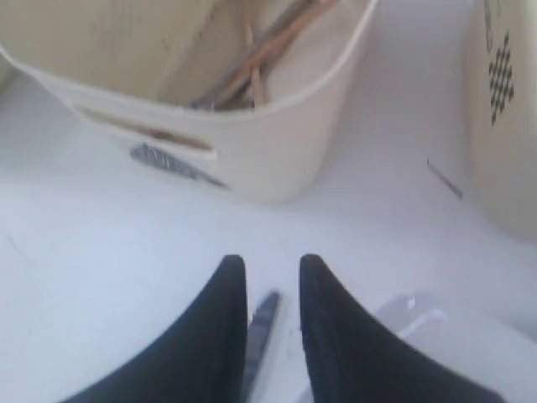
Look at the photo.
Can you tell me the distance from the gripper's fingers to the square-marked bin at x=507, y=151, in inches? 6.9 in
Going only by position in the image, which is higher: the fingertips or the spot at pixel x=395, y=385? the fingertips
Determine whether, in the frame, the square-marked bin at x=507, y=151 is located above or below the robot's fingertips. above
